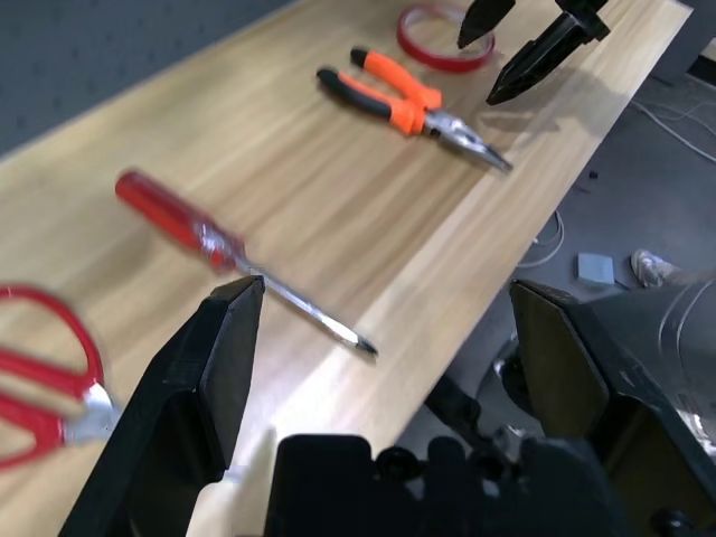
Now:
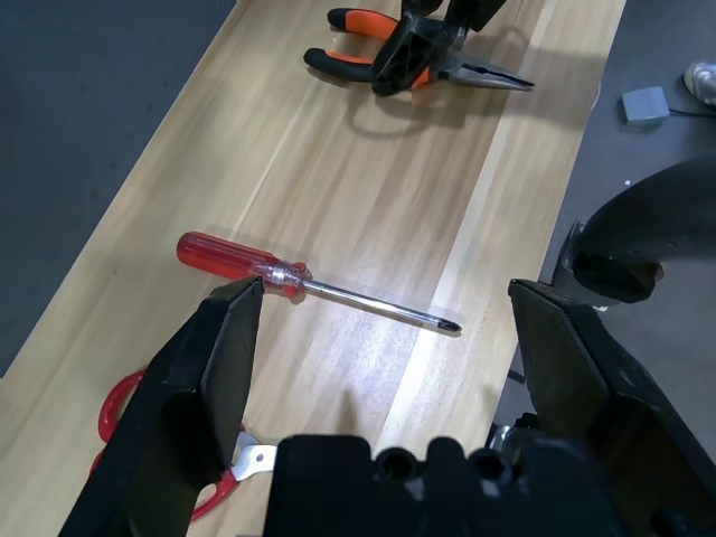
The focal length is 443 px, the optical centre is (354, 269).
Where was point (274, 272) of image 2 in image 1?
[207, 238]
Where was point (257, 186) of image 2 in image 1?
[227, 160]
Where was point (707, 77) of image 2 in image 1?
[649, 264]
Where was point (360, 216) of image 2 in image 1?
[316, 221]
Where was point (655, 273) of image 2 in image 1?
hidden
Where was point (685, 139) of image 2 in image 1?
hidden
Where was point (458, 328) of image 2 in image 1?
[375, 355]
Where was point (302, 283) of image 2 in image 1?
[233, 259]
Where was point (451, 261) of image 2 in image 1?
[389, 290]
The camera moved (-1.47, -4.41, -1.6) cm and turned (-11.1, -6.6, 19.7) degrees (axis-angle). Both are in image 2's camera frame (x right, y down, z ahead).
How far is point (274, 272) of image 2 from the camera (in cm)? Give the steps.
Same point in image 1: (207, 238)
Lens distortion: small
With the camera's turn undone = (207, 238) rotated by (11.1, 6.6, -19.7) degrees = (242, 197)
Disparity in y = 197 - 272 = -75 px
Pixels from centre = 197 - 269 = -72 px
Depth = (focal length * move down - pixels from centre * move ahead) / disparity = (443 * (-4.41) - (-72) * (-1.6)) / (-75) = (-1953.63 - 115.2) / (-75) = -2068.83 / (-75) = 27.6 cm
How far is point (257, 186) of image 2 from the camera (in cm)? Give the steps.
Same point in image 1: (227, 160)
Lens distortion: small
With the camera's turn undone = (227, 160) rotated by (11.1, 6.6, -19.7) degrees = (230, 113)
Disparity in y = 113 - 186 = -73 px
Pixels from centre = 113 - 269 = -156 px
Depth = (focal length * move down - pixels from centre * move ahead) / disparity = (443 * (-4.41) - (-156) * (-1.6)) / (-73) = (-1953.63 - 249.6) / (-73) = -2203.23 / (-73) = 30.2 cm
